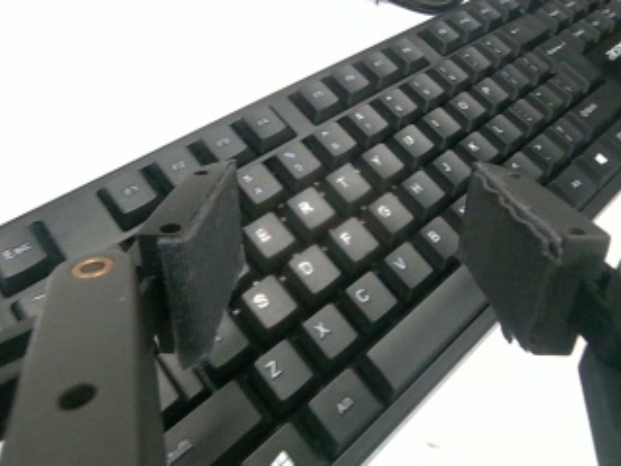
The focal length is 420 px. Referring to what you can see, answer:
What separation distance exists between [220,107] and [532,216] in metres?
0.152

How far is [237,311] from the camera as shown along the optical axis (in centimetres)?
13.5

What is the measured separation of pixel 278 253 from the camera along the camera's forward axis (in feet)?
0.467

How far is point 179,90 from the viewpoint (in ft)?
0.649

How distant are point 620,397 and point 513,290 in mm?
29

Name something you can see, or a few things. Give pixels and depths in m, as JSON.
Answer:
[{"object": "letter keys", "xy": [340, 241], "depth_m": 0.148}]

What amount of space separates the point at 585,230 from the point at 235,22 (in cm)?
20.9

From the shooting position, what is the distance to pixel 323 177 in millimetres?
165

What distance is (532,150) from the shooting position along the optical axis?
0.184 m

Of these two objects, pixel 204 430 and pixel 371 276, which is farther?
pixel 371 276

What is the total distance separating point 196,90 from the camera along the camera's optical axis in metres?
0.199

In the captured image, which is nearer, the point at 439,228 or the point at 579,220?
the point at 579,220

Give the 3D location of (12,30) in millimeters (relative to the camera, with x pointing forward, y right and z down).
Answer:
(200, -139, -95)

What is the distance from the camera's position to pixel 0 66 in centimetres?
18.8

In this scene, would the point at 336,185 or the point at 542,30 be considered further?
the point at 542,30

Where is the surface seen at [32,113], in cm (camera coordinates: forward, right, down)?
(17.9, -11.7, -5.0)

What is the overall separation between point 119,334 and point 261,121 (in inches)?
4.75

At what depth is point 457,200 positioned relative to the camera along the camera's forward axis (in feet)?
0.543
